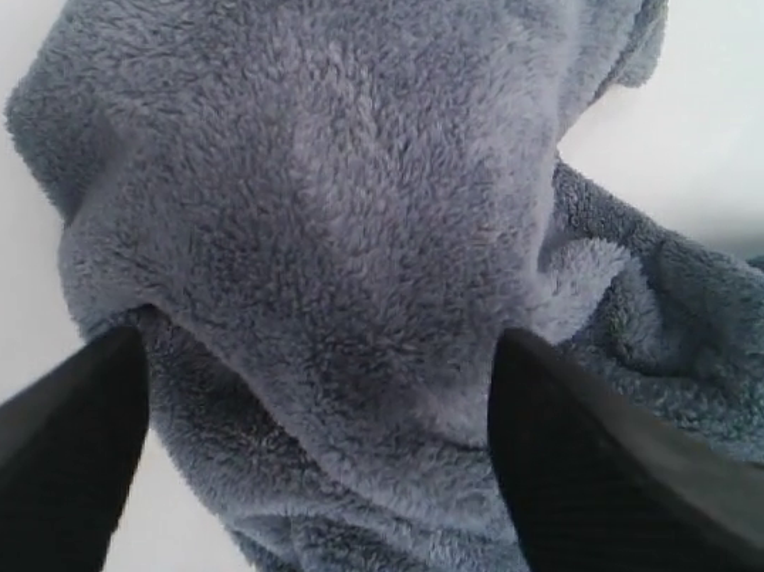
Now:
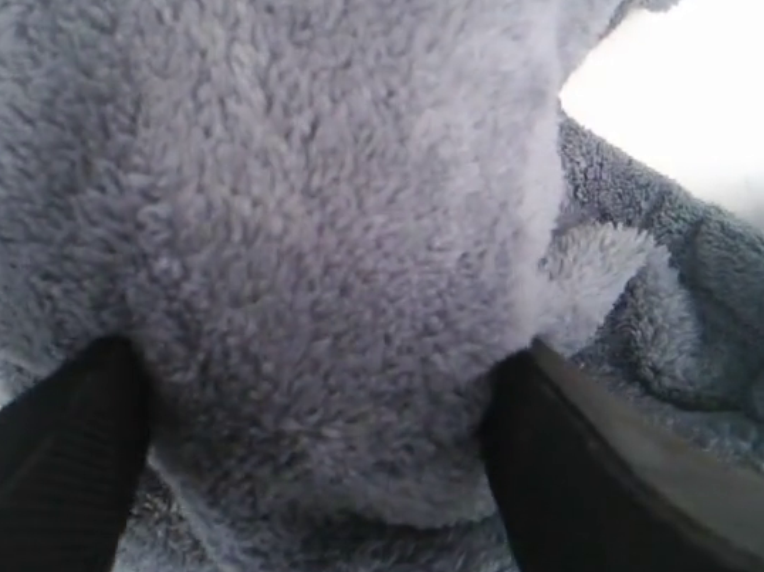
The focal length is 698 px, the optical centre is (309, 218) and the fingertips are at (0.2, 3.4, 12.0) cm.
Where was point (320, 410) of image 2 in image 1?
[403, 331]
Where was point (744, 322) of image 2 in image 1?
[692, 313]
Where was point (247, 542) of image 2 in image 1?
[348, 429]
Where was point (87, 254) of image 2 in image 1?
[246, 215]
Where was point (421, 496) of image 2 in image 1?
[463, 407]
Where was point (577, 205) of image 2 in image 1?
[570, 229]
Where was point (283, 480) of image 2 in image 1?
[371, 380]
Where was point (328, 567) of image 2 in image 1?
[400, 459]
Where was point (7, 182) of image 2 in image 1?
[194, 168]
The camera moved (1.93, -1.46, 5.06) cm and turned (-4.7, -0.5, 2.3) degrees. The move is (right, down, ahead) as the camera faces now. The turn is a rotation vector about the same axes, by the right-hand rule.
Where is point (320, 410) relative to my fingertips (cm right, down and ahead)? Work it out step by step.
Match in image 1: (403, 331)
Lens distortion: small
Without the rotation = (403, 331) rotated by (4.7, 0.5, -2.3) degrees = (412, 269)
Shift in y = 269 - 410 = -141 px
Pixels from centre = 269 - 218 = 51 px
Depth = (focal length * move down - pixels from centre * move ahead) / shift = (698 * (-1.46) - 51 * 5.06) / (-141) = (-1019.08 - 258.06) / (-141) = -1277.14 / (-141) = 9.1 cm
Right of the camera = (x - centre x) * depth / focal length = (320 - 309) * 9.1 / 698 = 0.1 cm
Down from the camera = (y - centre y) * depth / focal length = (410 - 218) * 9.1 / 698 = 2.5 cm
Offset = (right, down, depth) - fingertips = (0.1, 2.5, 9.1) - (0.2, 3.4, 12.0) = (-0.1, -0.9, -2.9) cm
Would the fingertips close on that exact spot? no
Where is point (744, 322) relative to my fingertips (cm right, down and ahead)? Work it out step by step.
Match in image 1: (692, 313)
Lens distortion: small
Without the rotation = (692, 313) rotated by (4.7, 0.5, -2.3) degrees = (700, 240)
Shift in y = 240 - 322 = -82 px
Pixels from centre = 240 - 218 = 22 px
Depth = (focal length * move down - pixels from centre * move ahead) / shift = (698 * (-1.46) - 22 * 5.06) / (-82) = (-1019.08 - 111.32) / (-82) = -1130.4 / (-82) = 13.8 cm
Right of the camera = (x - centre x) * depth / focal length = (744 - 309) * 13.8 / 698 = 8.6 cm
Down from the camera = (y - centre y) * depth / focal length = (322 - 218) * 13.8 / 698 = 2.1 cm
Offset = (right, down, depth) - fingertips = (8.6, 2.1, 13.8) - (0.2, 3.4, 12.0) = (8.4, -1.3, 1.8) cm
Would the fingertips close on that exact spot? no
